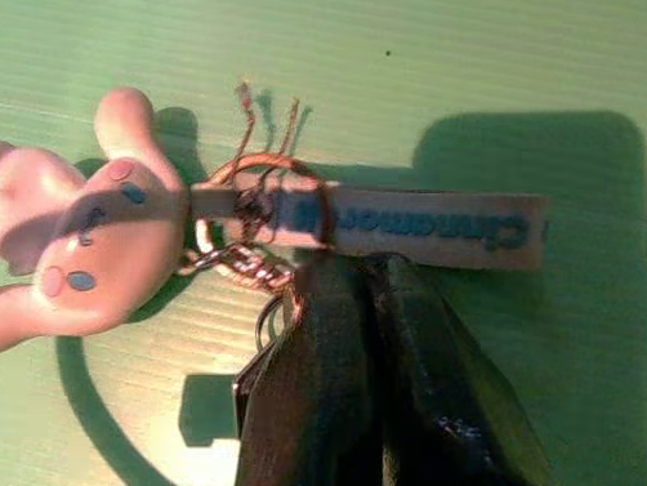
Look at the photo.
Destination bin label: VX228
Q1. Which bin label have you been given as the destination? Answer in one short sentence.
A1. The destination bin label is VX228.

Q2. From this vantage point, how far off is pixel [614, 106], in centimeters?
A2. 11.8 centimetres

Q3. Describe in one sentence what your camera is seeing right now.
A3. A dark two-fingered gripper is at a keychain with a pale character charm, a metal ring and a strap with blue lettering, over a green ridged surface.

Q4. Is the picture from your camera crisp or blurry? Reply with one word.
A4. Blurry

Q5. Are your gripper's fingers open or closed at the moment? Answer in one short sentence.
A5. My gripper's fingers are closed or very nearly closed.

